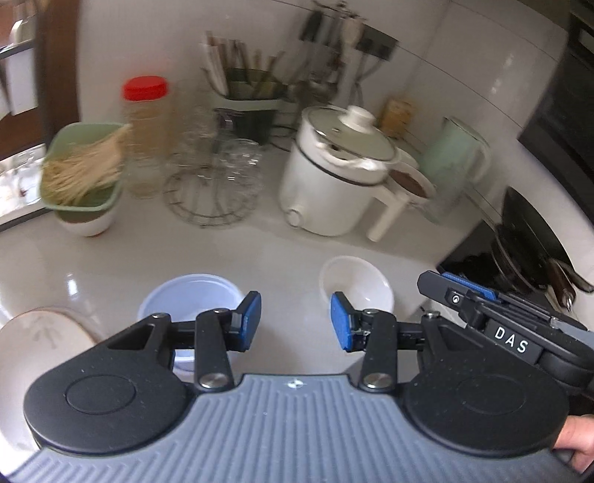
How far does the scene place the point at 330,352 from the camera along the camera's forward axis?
0.356m

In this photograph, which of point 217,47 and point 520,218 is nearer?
point 217,47

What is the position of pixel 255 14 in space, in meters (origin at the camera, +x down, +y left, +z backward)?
(-0.468, 0.088, -0.454)

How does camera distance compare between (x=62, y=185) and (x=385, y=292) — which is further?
(x=385, y=292)

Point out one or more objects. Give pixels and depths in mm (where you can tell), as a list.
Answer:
- small white bowl (358, 286): 441 mm
- pale blue bowl (189, 294): 313 mm
- cream plate (41, 334)
- glossy white counter (111, 260): 338 mm

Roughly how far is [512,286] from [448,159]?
0.394 metres

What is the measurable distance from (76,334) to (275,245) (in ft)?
1.083

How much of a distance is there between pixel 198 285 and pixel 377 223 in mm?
329

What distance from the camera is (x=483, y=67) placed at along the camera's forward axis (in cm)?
69.7

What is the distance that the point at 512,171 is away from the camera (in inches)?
29.43

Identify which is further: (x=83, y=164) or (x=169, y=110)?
(x=169, y=110)

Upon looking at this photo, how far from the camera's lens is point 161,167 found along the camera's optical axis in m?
0.432

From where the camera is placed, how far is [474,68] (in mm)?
728

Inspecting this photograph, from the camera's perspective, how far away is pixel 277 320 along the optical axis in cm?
36.7

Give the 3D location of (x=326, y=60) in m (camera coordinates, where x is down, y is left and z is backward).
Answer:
(-0.402, -0.068, -0.556)

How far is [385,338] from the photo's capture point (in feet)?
0.270

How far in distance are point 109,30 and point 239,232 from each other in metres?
0.454

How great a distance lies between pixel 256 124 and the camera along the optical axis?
1.898 feet
